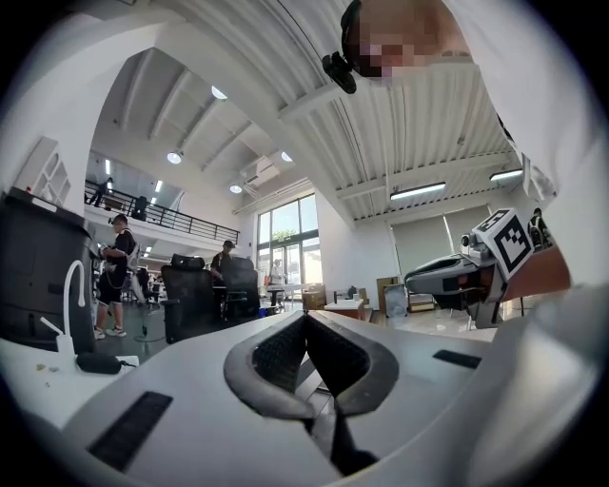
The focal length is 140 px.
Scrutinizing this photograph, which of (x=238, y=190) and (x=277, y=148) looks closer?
(x=277, y=148)

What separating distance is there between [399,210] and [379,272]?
2074 millimetres

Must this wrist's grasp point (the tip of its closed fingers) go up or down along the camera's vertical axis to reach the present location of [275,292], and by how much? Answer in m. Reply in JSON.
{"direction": "down", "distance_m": 0.578}

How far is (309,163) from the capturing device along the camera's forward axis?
187.8cm

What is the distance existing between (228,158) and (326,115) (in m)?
5.39

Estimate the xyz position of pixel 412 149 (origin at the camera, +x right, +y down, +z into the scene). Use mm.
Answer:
(1803, -1526, 1800)

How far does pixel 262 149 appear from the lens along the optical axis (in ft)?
16.47

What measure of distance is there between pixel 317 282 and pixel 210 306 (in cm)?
407.3

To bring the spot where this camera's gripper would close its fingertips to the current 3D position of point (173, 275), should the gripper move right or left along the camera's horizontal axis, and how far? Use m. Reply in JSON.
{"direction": "left", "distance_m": 1.221}

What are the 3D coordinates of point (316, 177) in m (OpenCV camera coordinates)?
(0.208, -1.038, 2.191)

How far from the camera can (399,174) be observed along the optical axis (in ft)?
7.81

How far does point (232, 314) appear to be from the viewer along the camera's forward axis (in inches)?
46.85

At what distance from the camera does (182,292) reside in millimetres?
1045

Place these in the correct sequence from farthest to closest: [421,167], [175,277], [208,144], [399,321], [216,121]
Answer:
[208,144] → [216,121] → [399,321] → [421,167] → [175,277]

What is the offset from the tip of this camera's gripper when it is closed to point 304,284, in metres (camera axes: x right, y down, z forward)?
(0.044, 1.402, 4.622)

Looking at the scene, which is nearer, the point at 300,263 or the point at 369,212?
the point at 369,212

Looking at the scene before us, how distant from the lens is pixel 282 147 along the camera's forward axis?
1.59m

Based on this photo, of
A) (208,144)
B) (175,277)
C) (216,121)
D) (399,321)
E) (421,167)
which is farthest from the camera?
(208,144)

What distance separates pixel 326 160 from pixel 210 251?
224.25 inches

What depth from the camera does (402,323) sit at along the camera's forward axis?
255.9 centimetres

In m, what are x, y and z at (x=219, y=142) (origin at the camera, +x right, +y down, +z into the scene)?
(-3.258, -3.876, 4.456)

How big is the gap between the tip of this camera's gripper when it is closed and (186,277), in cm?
159.1

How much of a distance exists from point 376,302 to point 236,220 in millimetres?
7109

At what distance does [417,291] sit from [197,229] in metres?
6.74

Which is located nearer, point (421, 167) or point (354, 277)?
point (421, 167)

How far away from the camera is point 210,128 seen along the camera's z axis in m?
3.83

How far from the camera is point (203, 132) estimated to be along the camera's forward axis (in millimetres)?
3870
